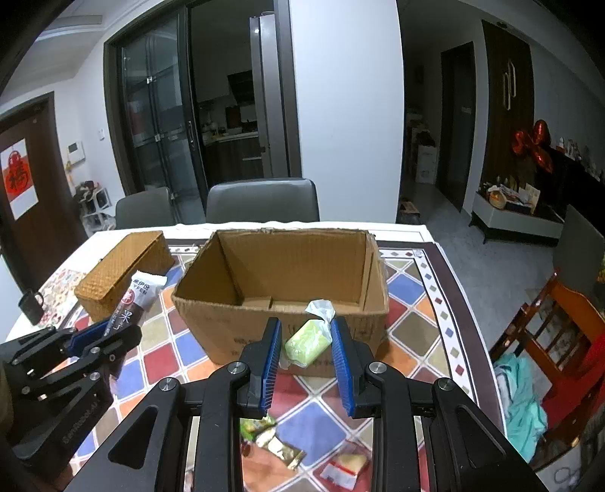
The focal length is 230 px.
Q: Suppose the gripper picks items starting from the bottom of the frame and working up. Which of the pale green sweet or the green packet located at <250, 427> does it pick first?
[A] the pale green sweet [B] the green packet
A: [B] the green packet
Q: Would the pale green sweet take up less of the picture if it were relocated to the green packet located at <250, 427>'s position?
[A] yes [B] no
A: [A] yes
